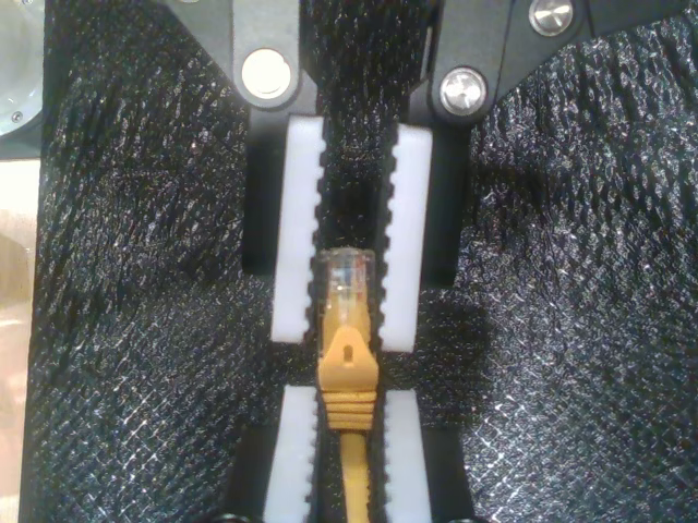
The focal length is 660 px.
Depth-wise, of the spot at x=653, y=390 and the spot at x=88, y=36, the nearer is the spot at x=653, y=390.
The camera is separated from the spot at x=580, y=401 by 14.0 inches.
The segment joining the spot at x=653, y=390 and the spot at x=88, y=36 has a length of 15.1 inches.
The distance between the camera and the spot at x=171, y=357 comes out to 15.2 inches.
